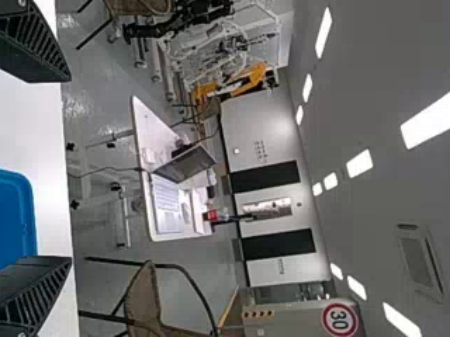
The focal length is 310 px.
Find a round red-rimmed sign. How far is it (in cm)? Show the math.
Position in the image: (339, 316)
Edge pixels: (322, 320), (357, 320)
Apparent span = 357 − 322 = 35 px
Physical span ≈ 45.4 cm
Depth = focal length × physical span / apparent span = 310 × 45.4 / 35 = 402.1 cm
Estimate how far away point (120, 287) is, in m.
2.225
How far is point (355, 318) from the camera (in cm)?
405.9
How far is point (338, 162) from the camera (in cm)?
610.6
